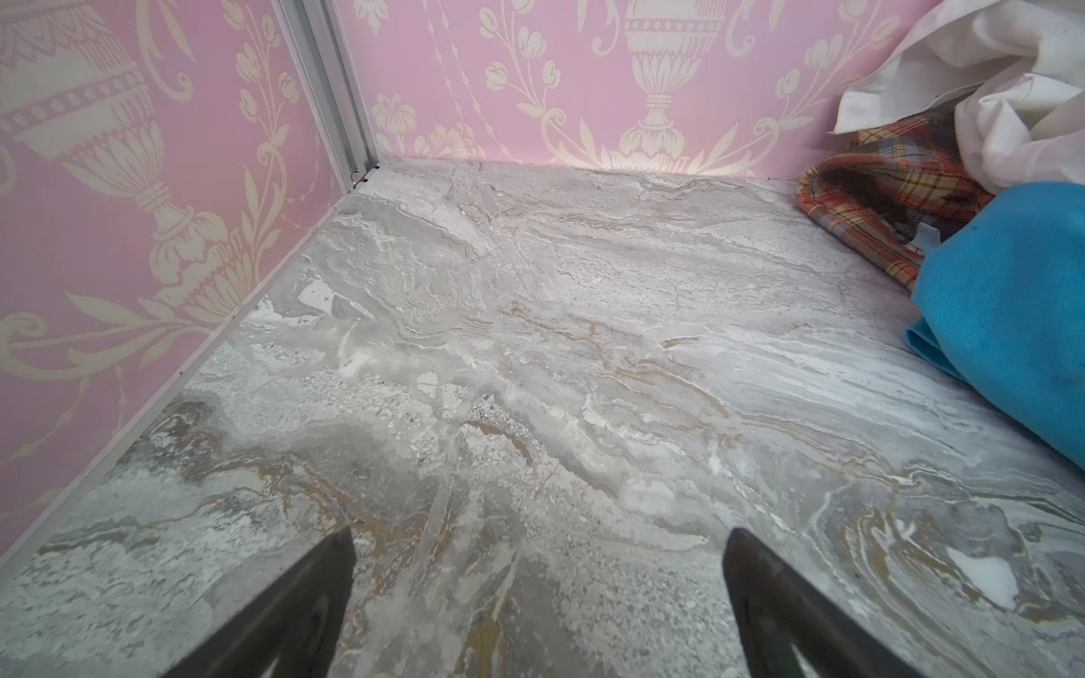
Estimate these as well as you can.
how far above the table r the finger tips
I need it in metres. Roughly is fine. 0.07 m
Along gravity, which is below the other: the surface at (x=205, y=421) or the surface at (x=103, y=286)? the surface at (x=205, y=421)
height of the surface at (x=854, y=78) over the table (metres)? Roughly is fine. 0.07 m
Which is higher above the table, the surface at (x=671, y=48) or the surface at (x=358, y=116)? the surface at (x=671, y=48)
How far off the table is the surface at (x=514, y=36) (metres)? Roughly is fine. 0.09 m
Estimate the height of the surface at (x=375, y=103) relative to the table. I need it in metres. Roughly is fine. 0.03 m
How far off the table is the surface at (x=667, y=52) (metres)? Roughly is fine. 0.08 m
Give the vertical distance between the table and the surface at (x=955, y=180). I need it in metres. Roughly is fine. 0.05 m
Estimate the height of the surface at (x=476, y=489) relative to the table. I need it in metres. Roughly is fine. 0.00 m
